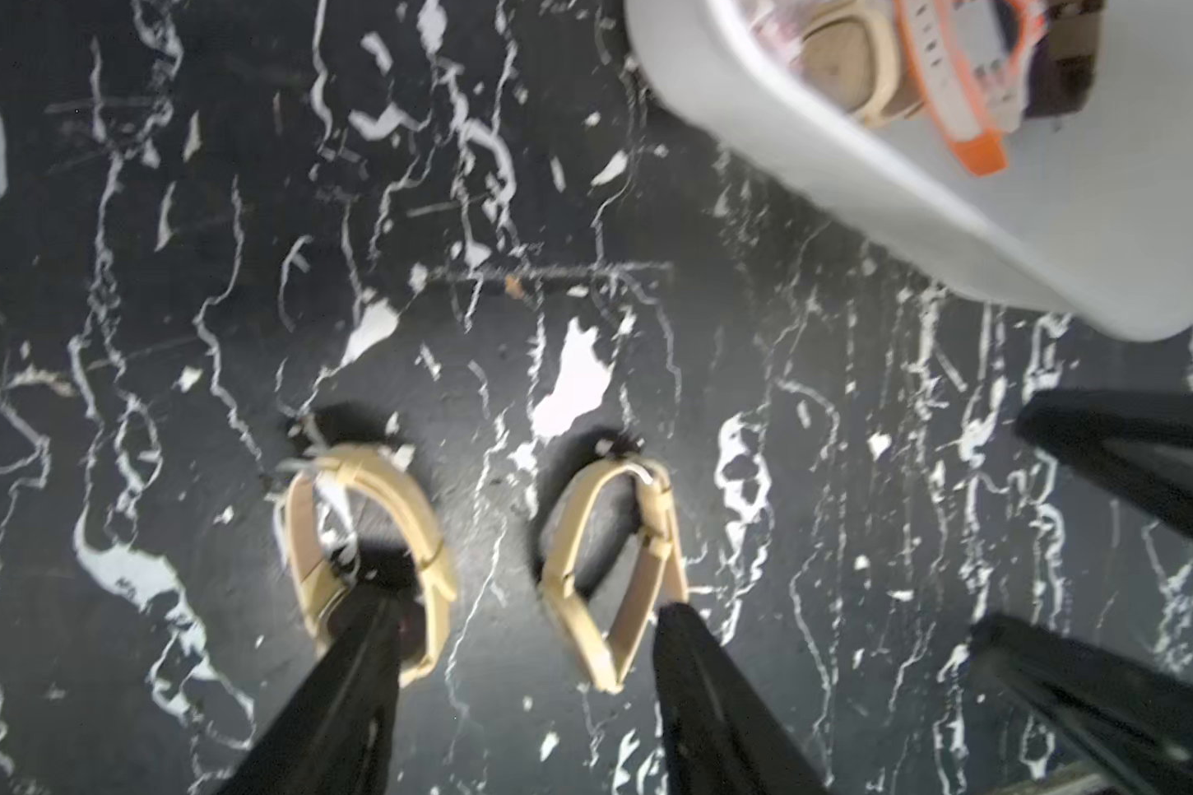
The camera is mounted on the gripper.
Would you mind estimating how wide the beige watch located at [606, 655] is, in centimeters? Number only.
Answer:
5.3
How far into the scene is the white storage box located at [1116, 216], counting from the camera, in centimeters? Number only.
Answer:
22.4
